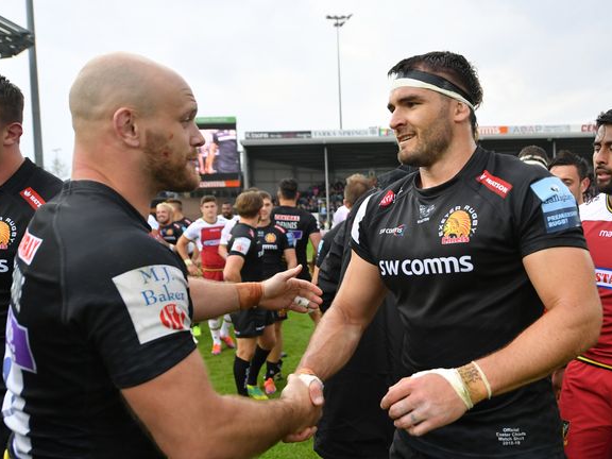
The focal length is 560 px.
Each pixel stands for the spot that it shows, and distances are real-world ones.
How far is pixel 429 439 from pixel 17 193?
2478mm

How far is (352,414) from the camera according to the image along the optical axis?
3.20 metres

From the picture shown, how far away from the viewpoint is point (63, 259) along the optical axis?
5.25ft

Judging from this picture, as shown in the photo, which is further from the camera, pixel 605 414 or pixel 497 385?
pixel 605 414

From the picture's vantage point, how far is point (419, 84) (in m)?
2.47

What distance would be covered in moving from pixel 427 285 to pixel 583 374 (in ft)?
5.86

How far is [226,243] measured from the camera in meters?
9.75

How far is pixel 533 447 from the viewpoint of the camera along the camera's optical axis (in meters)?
2.13

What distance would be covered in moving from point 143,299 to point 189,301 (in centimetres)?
20

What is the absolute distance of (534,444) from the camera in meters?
2.14

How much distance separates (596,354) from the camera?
339cm

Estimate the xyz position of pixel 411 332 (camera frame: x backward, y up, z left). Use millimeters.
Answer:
(-2470, -459, -474)

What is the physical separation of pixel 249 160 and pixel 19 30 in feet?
124

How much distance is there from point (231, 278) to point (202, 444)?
565 centimetres

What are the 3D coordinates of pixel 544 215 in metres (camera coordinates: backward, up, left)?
(-2.04, 0.05, -0.90)

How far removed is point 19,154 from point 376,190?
2.02 metres

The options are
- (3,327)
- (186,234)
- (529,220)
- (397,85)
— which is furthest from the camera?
(186,234)

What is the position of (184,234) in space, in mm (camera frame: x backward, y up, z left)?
(-10788, -90, 2305)

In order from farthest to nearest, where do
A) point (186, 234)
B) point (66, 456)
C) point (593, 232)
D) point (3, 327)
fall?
1. point (186, 234)
2. point (593, 232)
3. point (3, 327)
4. point (66, 456)

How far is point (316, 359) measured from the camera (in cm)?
253

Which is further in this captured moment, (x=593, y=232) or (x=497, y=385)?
(x=593, y=232)

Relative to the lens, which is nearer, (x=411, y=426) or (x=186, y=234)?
(x=411, y=426)

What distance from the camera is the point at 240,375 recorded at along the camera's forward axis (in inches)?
270
